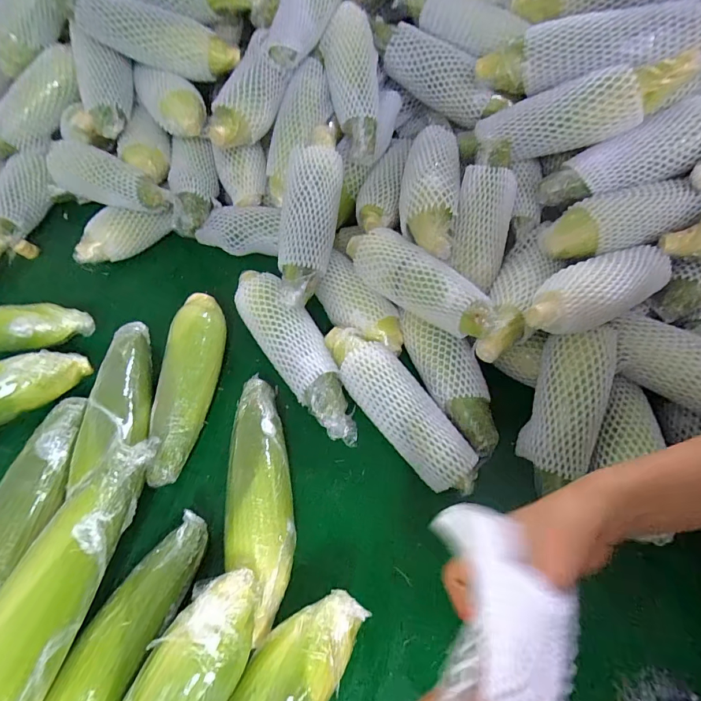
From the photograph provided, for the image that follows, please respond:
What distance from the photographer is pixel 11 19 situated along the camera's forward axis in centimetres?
58.4

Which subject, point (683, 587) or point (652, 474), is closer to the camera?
point (652, 474)

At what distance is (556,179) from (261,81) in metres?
0.42

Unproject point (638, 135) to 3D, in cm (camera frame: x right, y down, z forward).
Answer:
(33.6, -25.0, 46.6)

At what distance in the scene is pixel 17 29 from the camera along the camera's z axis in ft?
1.96

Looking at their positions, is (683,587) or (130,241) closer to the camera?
(683,587)

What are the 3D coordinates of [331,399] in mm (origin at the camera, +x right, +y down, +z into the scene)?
(-22, 57, 464)

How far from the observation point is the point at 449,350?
0.48 meters

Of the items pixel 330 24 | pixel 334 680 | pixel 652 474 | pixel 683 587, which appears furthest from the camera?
pixel 330 24

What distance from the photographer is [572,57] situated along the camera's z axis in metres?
0.48

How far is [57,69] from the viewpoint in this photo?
627 millimetres

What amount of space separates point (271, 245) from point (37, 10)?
0.48m

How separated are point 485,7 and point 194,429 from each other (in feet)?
2.30

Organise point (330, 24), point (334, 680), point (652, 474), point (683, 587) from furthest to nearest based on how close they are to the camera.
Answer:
point (330, 24) > point (683, 587) > point (334, 680) > point (652, 474)

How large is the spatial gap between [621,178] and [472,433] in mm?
351

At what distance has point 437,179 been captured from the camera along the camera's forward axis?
49.9cm

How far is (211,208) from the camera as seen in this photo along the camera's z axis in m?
0.61

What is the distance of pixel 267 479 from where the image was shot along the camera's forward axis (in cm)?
39.0

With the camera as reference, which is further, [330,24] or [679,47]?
[330,24]

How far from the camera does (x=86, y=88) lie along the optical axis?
58.7 cm

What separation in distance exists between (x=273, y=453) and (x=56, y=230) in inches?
23.15

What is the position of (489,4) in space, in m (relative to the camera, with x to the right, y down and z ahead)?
(0.201, -0.502, 0.579)

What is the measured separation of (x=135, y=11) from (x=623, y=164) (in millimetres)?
649
